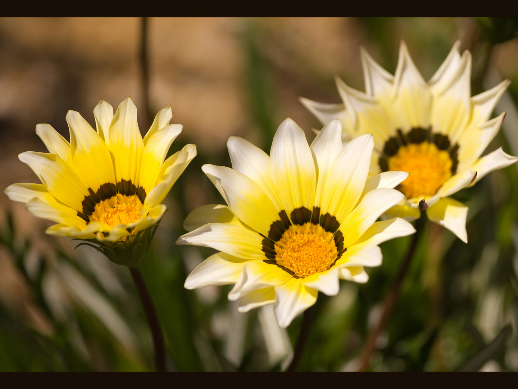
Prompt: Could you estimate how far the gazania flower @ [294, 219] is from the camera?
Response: Approx. 19.8 cm

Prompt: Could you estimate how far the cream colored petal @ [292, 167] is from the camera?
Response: Approx. 19.2 cm

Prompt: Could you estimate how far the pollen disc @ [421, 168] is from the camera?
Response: Approx. 22.0 cm

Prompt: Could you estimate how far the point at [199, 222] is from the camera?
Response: Approx. 18.5 cm

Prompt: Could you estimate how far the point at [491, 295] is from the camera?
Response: Approx. 31.9 cm

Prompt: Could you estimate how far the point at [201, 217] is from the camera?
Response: Approx. 18.5 cm

